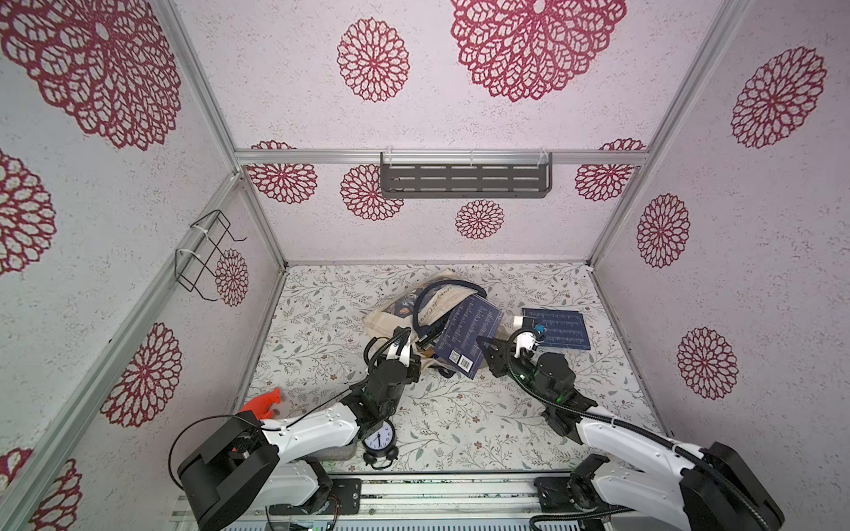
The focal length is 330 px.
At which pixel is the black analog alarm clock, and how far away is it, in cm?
(379, 448), 80.1 cm
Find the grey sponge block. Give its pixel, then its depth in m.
(338, 454), 0.783 m
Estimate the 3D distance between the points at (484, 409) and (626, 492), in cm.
36.7
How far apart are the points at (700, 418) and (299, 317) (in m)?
1.145
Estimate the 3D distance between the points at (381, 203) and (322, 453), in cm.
75.3
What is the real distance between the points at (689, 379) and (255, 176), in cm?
133.5
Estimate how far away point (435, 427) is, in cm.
86.0
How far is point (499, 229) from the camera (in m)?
1.175
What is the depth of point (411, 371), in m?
0.747
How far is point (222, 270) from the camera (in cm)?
92.7
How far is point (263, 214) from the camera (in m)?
1.089
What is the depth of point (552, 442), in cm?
83.5
